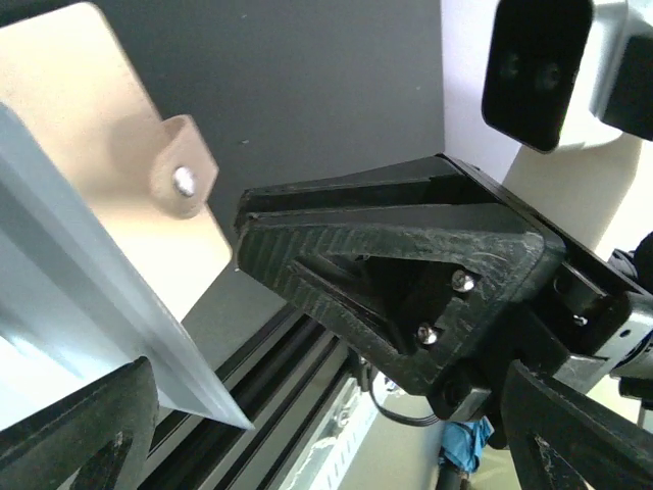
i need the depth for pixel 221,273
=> around 0.181 m
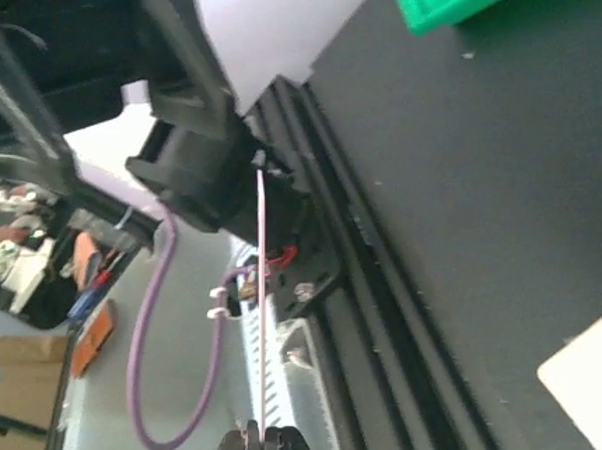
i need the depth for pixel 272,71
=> around 0.739 m
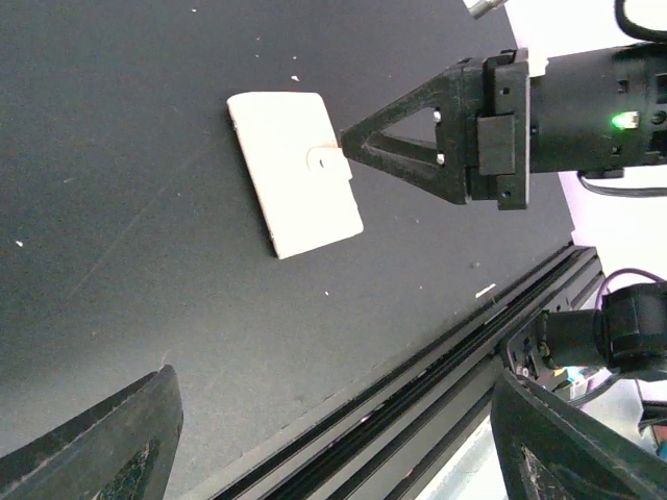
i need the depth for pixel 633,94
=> around 0.171 m
